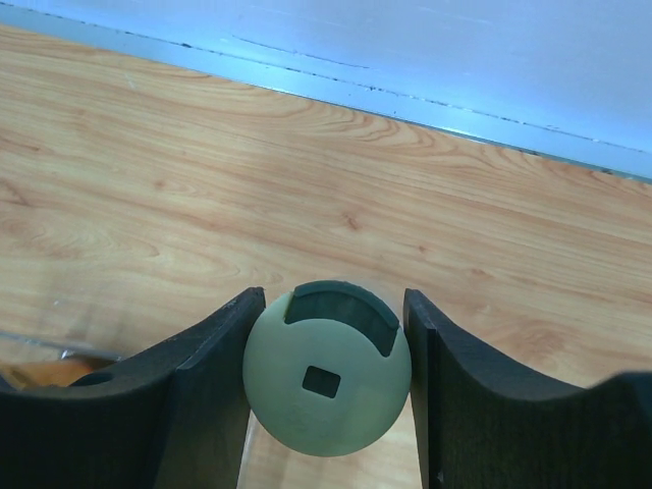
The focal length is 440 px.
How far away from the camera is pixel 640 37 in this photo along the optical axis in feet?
0.775

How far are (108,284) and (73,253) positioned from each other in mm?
37

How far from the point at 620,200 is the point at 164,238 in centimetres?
35.1

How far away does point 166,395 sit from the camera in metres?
0.076

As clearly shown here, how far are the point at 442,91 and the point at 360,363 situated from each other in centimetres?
28.6

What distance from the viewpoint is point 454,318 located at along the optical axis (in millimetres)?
315

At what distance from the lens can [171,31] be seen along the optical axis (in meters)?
0.370

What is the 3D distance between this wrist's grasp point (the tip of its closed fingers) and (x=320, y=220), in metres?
0.187

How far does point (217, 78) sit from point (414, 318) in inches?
11.83

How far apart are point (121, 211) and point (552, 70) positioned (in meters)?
0.325

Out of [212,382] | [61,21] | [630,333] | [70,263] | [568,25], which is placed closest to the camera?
[212,382]

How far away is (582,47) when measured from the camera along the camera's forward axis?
25.6cm

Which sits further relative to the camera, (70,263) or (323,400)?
(70,263)

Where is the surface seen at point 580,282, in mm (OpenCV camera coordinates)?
(190, 28, 315)

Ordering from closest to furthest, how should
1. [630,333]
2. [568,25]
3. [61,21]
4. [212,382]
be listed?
[212,382]
[568,25]
[630,333]
[61,21]

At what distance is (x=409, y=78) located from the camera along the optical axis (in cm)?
34.1

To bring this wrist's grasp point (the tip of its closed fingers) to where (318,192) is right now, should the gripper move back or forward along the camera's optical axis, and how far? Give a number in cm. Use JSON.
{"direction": "forward", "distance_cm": 18.7}

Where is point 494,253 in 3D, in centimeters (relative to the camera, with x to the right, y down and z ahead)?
(12.7, 0.6, 32.2)

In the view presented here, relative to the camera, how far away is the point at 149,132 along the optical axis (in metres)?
0.352

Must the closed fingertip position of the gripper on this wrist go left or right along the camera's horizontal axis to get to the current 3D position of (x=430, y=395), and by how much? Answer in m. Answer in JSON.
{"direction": "right", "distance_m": 0.023}

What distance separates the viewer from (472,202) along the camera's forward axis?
12.99 inches

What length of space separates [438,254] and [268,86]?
19.4 cm

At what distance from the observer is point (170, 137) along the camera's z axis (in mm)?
350

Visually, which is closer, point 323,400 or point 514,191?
point 323,400

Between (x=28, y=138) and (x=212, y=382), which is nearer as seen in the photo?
(x=212, y=382)

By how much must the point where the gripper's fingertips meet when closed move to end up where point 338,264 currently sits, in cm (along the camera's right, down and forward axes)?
(0.7, -0.4, 17.7)

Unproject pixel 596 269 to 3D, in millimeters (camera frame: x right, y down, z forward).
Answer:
(203, 19, 316)
